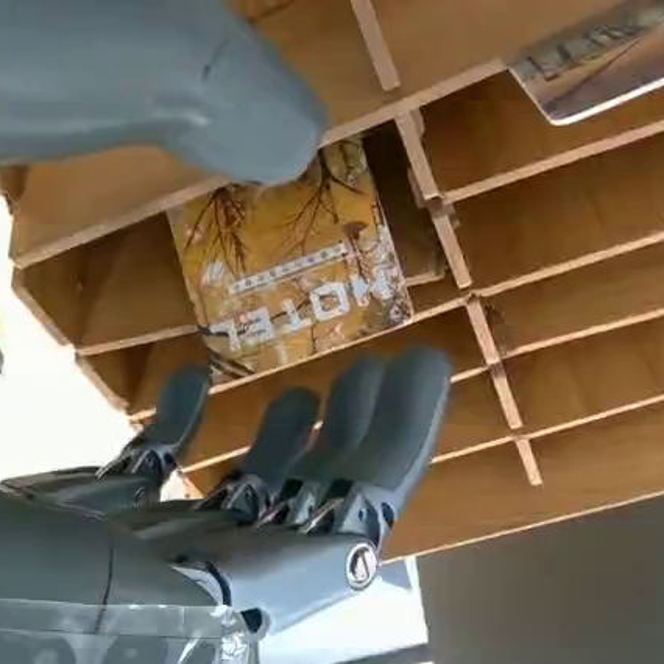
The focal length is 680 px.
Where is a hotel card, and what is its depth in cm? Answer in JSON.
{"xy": [290, 257], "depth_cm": 16.4}
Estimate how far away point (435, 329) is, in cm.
19.0
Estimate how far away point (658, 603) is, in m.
0.262
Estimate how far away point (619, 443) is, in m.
0.206
